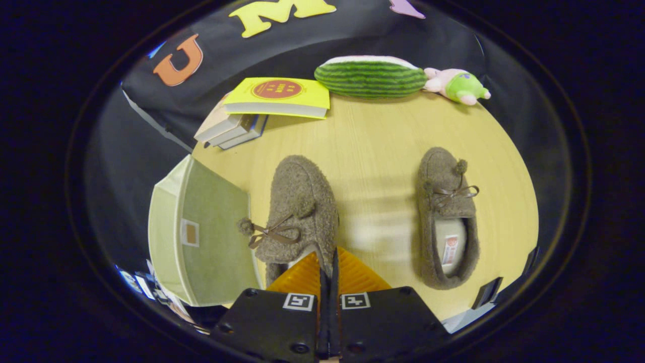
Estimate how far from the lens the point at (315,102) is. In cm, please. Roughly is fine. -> 36 cm
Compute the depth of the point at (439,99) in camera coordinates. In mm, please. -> 336 mm
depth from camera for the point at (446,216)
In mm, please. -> 157 mm
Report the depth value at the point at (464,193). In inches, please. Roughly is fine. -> 6 in
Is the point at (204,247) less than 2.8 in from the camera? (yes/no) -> no
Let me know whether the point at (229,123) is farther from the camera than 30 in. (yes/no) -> no
